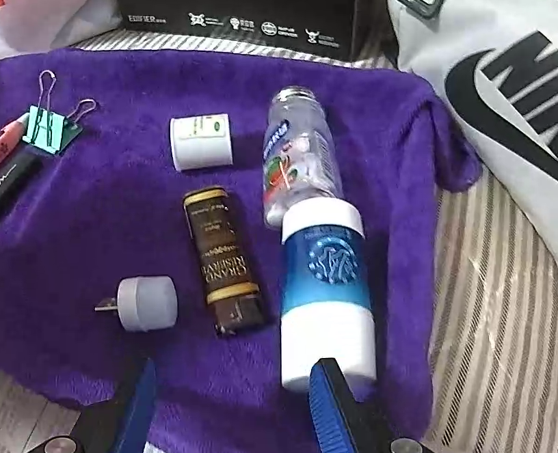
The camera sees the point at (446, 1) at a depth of 21.3 centimeters.
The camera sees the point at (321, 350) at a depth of 14.1 centimeters.
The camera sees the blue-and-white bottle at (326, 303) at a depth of 15.0 centimeters.
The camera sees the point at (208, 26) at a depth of 32.3 centimeters.
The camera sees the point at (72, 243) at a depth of 20.7 centimeters.
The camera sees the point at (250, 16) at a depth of 30.3 centimeters.
